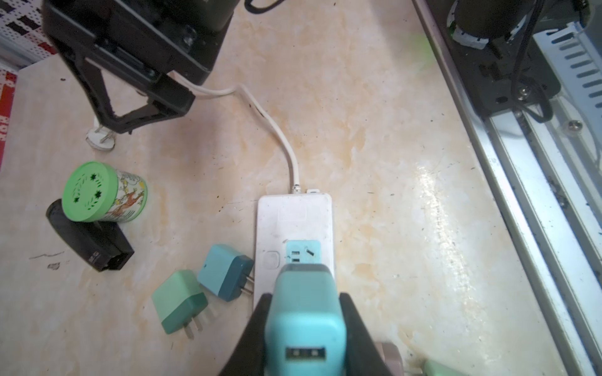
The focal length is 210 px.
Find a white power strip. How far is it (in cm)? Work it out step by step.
Position in the image: (295, 238)
Edge pixels: (255, 251), (333, 248)
Apparent span = √((333 − 255)² + (251 − 248)²) = 78 px
True span ≈ 7.8 cm
Distance from the camera = focal length × true span ÷ apparent span = 210 × 7.8 ÷ 78 = 21.0 cm
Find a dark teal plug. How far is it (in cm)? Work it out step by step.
Position in the image: (226, 269)
Edge pixels: (204, 262), (246, 283)
Apparent span = √((246 − 204)² + (283 − 262)²) = 47 px
True span ≈ 4.9 cm
Distance from the camera = focal length × true span ÷ apparent span = 210 × 4.9 ÷ 47 = 21.9 cm
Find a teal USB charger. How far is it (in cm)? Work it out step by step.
Position in the image: (306, 331)
Edge pixels: (266, 319), (343, 319)
Apparent span = 343 − 266 = 77 px
True span ≈ 2.5 cm
Distance from the camera = focal length × true span ÷ apparent span = 210 × 2.5 ÷ 77 = 6.8 cm
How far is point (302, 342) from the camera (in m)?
0.066
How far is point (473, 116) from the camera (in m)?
0.223
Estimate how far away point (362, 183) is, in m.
0.234
